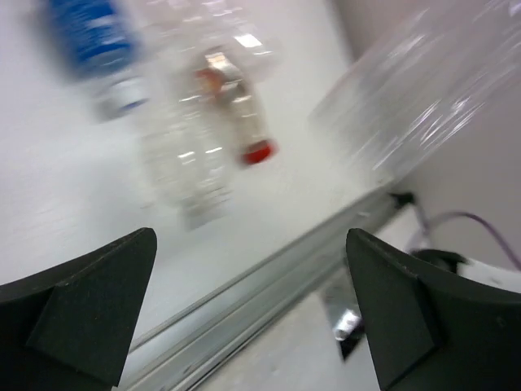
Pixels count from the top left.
Horizontal move in the image needed to bring the white cap at (x=125, y=95) to the red cap at (x=259, y=151): right.
Pushing the red cap at (x=259, y=151) to the blue-labelled bottle moves it, in depth from the camera, closer
For the blue-labelled bottle to get to the red cap at (x=259, y=151), it must be dragged across the image to the right.
Looking at the image, the red cap at (x=259, y=151) is positioned relative to the blue-labelled bottle in this vertical direction: down.
